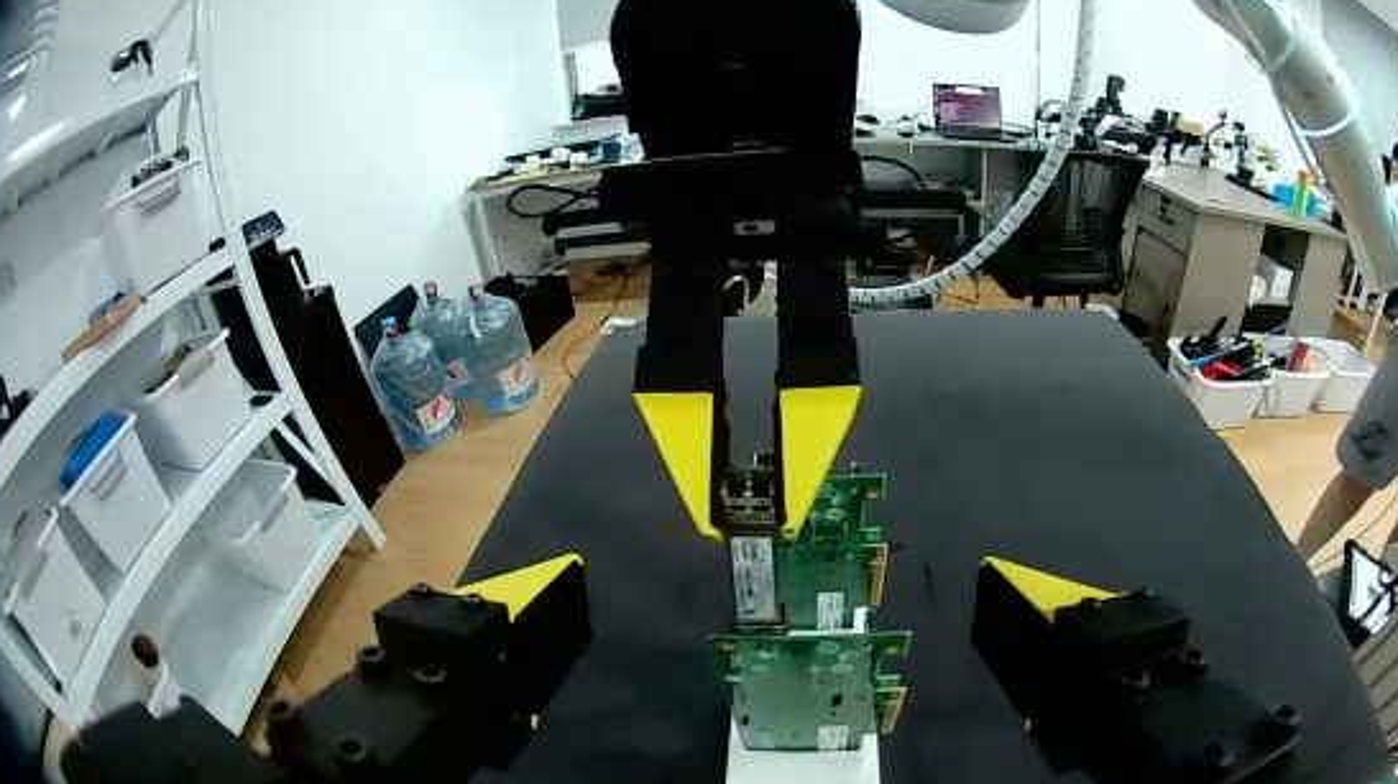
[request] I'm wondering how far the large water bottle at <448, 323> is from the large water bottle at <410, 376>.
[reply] 28.0 centimeters
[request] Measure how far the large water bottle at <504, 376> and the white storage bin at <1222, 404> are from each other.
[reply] 258.7 centimeters
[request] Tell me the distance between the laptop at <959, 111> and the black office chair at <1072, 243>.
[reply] 106.1 centimeters
